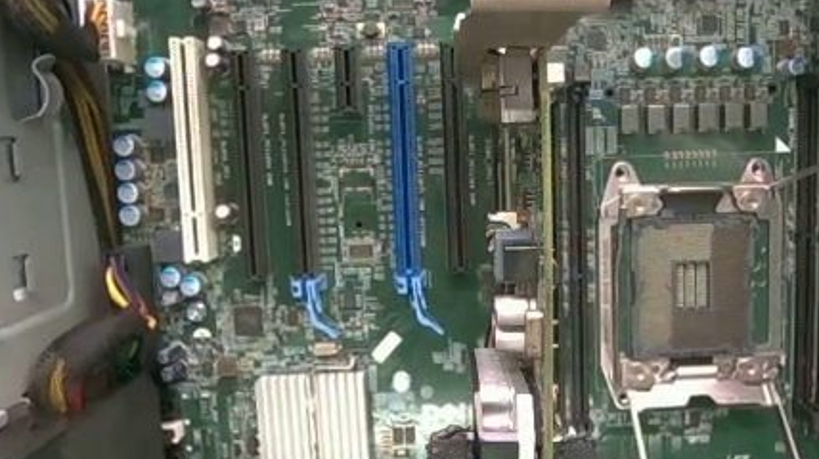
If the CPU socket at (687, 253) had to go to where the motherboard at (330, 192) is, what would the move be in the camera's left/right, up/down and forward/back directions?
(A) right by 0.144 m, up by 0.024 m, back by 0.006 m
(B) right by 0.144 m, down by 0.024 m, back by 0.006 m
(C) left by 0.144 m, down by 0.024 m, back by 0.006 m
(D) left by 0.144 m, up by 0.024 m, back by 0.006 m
(D) left by 0.144 m, up by 0.024 m, back by 0.006 m
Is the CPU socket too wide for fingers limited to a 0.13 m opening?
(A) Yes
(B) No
(B) No
